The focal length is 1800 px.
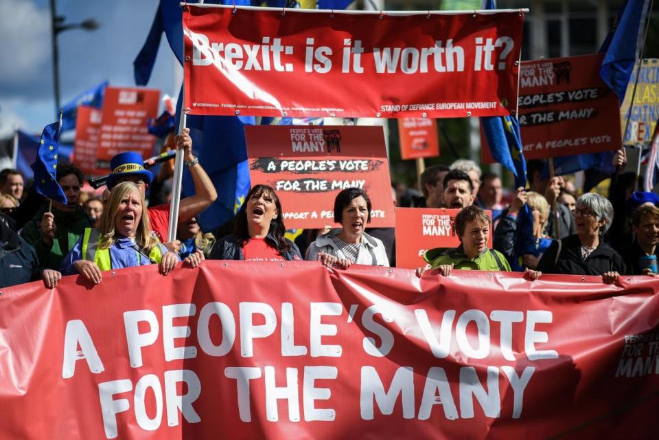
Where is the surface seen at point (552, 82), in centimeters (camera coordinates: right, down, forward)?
(191, -118, 1534)

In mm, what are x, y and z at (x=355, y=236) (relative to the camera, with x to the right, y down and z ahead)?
(165, 108, 11531)

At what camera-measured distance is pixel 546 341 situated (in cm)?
1069

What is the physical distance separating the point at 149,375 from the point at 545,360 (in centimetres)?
239

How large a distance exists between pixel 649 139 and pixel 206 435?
829 centimetres

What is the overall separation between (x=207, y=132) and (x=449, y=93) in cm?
228

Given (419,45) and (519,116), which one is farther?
(519,116)

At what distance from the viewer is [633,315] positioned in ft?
35.8

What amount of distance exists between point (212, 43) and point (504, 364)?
297 centimetres

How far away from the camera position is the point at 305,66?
12.3 m

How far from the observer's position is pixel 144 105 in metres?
25.4

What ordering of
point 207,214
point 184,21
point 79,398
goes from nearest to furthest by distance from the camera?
point 79,398 → point 184,21 → point 207,214

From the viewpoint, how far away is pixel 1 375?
925 cm

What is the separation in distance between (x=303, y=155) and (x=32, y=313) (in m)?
3.81

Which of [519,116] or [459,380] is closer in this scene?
[459,380]

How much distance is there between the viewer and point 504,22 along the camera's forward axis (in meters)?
12.6

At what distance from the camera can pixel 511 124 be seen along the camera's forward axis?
13.9m

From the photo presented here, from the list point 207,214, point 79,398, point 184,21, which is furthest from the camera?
point 207,214

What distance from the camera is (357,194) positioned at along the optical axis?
1157 cm

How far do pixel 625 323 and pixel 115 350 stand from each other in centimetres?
318

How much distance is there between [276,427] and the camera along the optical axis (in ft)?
32.4

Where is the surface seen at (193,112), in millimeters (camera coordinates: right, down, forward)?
(-877, -695, 11617)

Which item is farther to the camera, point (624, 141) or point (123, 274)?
point (624, 141)
